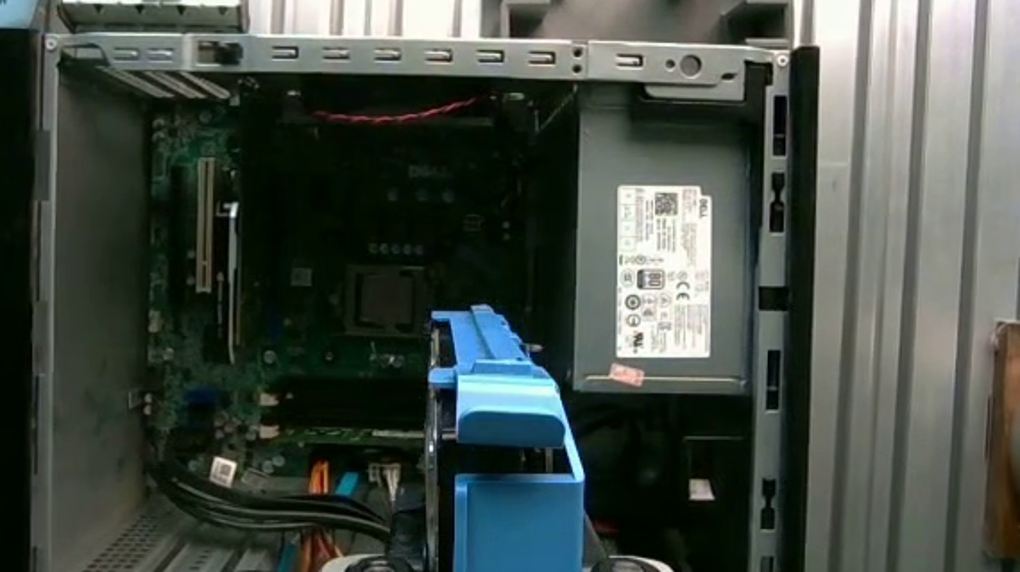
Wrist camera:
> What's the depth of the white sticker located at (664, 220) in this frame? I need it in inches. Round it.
13 in
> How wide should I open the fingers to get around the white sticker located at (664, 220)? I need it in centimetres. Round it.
4 cm
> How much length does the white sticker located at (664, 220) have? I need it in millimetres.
77 mm
